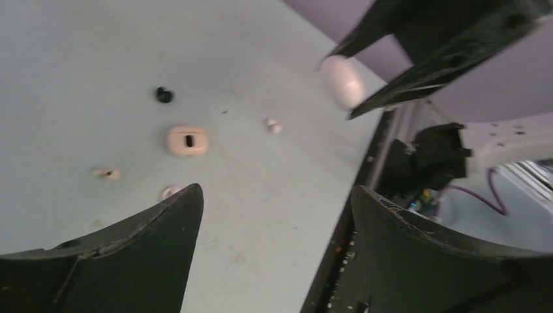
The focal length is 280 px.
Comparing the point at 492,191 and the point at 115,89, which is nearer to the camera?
the point at 115,89

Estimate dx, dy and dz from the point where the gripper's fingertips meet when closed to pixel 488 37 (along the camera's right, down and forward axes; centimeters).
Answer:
(12.4, -8.7, 1.2)

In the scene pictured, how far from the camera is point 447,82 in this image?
0.703 ft

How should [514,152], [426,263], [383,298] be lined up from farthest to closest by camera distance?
[514,152] → [383,298] → [426,263]

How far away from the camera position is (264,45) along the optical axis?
568 millimetres

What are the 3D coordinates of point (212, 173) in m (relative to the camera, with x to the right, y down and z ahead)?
(-0.095, 0.024, 0.402)

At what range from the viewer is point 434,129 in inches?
17.22

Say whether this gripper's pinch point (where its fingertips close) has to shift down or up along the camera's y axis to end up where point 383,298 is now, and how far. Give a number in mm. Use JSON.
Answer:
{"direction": "down", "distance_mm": 32}

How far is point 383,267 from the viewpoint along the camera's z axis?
0.317 feet

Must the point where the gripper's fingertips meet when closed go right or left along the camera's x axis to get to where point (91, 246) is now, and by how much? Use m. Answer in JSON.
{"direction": "left", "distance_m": 0.046}

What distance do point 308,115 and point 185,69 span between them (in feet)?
0.76

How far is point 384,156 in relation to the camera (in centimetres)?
55.8

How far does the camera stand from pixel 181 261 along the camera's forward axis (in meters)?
0.12

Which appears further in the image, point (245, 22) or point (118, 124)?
point (245, 22)

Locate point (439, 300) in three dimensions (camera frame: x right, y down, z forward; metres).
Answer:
(0.038, 0.034, 0.066)

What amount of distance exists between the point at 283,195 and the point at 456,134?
0.27 m

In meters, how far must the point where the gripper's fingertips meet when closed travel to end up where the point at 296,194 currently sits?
0.30

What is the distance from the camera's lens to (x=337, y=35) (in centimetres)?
70.4

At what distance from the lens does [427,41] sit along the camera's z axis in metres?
0.21

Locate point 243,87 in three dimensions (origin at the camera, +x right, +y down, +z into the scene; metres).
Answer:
(-0.062, -0.123, 0.498)

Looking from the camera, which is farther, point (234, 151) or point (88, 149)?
point (234, 151)

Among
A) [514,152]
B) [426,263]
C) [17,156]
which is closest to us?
[426,263]

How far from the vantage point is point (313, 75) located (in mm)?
588

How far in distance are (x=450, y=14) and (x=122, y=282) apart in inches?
9.33

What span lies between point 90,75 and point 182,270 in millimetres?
391

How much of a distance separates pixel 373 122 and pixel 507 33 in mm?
453

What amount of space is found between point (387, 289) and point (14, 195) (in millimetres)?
383
